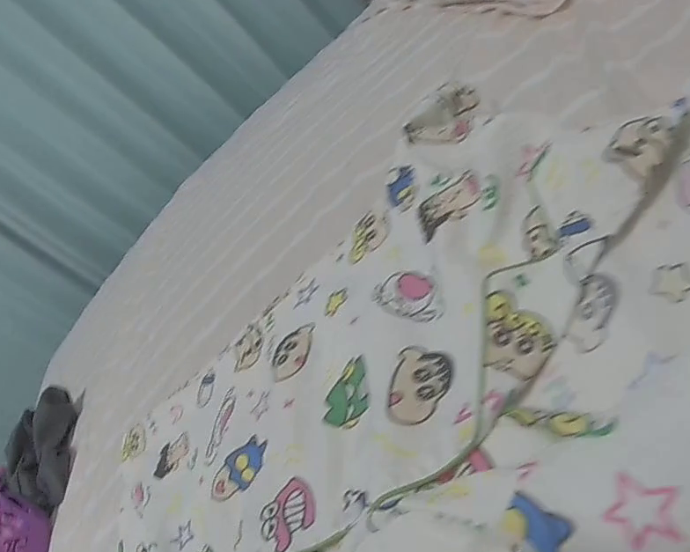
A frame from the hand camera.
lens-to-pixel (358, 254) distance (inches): 14.8
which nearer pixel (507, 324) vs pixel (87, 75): pixel (507, 324)
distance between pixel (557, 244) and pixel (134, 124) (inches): 64.2
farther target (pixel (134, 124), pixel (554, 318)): pixel (134, 124)
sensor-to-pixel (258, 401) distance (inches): 14.2
